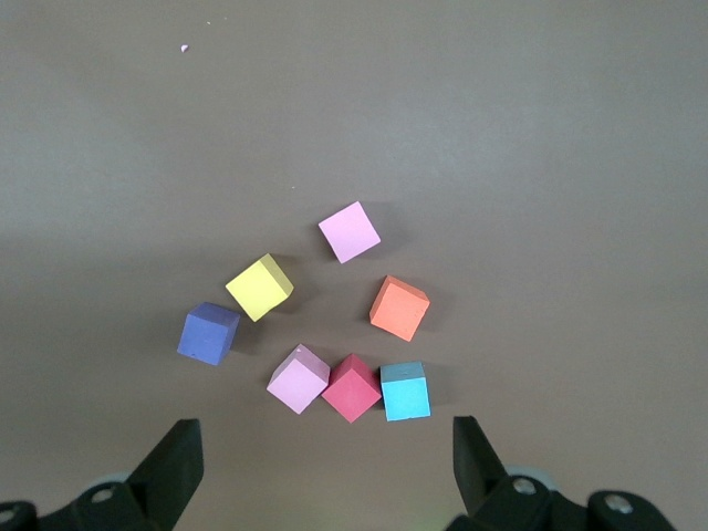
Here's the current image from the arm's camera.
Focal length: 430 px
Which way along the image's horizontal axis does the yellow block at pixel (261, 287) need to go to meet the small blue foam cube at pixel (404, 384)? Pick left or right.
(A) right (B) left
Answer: A
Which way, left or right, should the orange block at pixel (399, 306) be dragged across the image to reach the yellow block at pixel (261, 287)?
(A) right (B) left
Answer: B
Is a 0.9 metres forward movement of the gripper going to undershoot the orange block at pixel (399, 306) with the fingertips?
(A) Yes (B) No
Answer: B
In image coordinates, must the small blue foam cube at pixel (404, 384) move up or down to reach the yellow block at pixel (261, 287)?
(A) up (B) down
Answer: A
